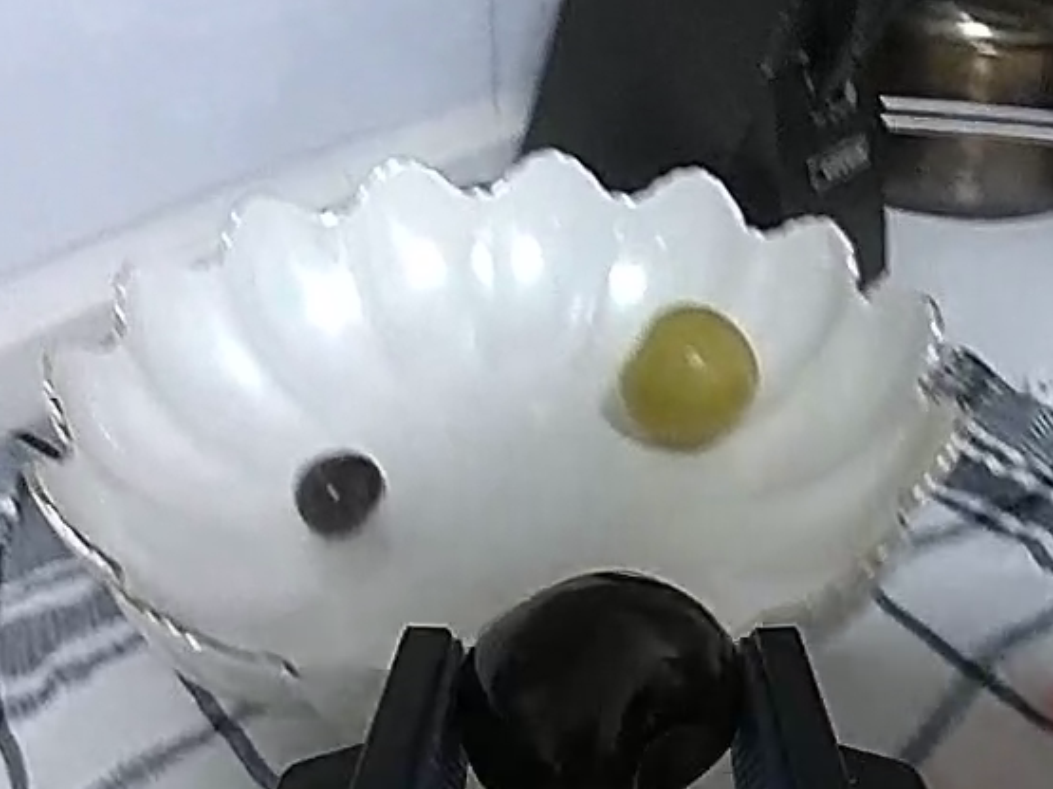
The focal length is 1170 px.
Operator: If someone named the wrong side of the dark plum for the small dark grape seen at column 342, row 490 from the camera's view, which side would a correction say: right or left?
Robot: Left
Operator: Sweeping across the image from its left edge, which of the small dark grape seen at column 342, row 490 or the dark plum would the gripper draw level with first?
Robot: The small dark grape
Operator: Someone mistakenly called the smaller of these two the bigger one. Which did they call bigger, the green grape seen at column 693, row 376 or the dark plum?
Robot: The dark plum
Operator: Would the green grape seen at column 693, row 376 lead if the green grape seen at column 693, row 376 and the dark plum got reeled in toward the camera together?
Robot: No
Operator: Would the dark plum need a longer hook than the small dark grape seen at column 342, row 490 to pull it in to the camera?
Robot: No
